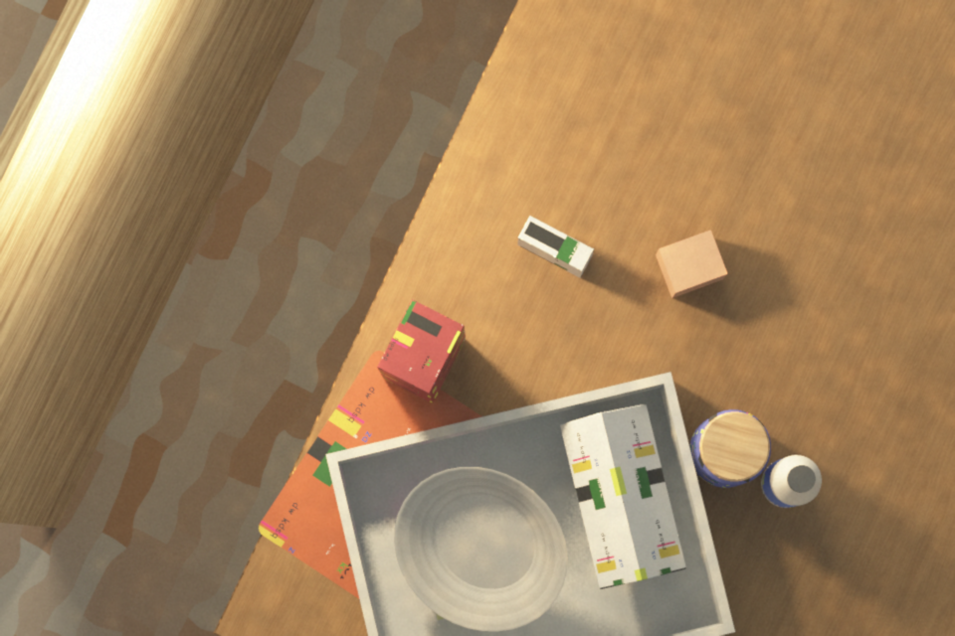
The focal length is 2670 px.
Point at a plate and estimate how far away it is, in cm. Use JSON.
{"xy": [480, 549], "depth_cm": 299.0}
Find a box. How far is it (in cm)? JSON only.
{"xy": [623, 496], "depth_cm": 297.0}
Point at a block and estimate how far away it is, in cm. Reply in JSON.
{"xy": [691, 263], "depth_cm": 303.5}
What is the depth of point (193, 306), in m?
3.838
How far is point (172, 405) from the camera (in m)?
3.825
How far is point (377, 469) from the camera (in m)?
3.073
